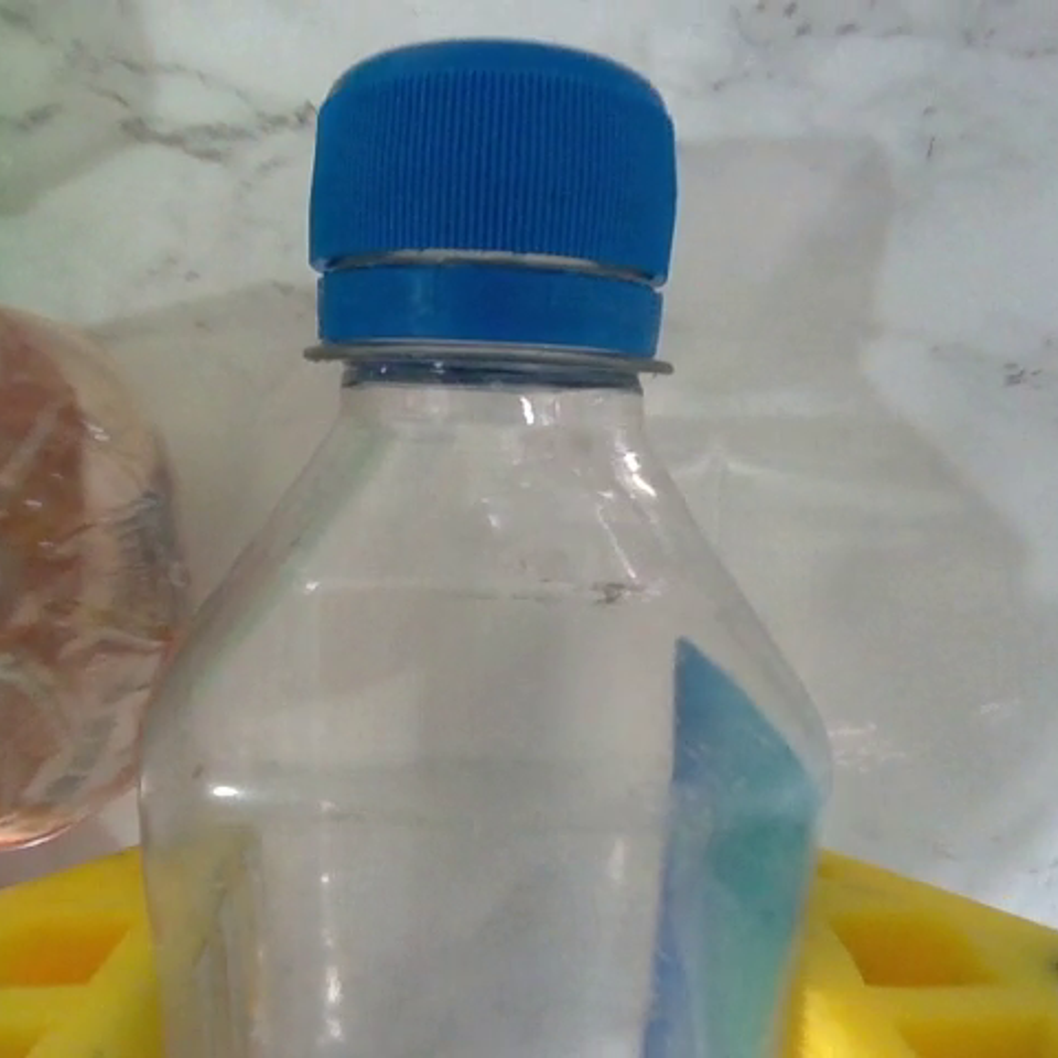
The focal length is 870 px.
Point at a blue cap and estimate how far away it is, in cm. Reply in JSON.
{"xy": [494, 155], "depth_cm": 6.3}
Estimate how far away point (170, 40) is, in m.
0.116
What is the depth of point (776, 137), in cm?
10.7
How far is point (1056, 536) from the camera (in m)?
0.109
